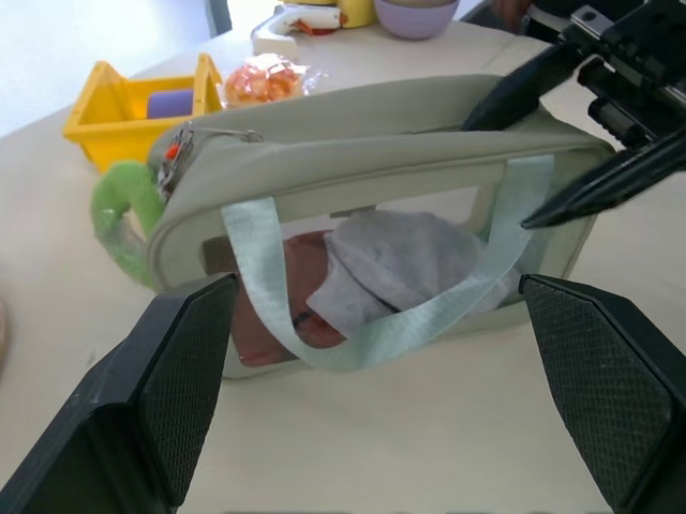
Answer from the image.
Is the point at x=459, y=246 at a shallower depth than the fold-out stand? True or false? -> I don't see any fold-out stand in this image.
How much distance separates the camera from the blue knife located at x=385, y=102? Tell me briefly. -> I can't spot any blue knife.
Check whether the distance from the camera to the point at x=147, y=442 is below 0.1 metres. True or false? -> true
Judge whether the green plush keychain lies more than 0.1 metres away from the camera. True or false? -> true
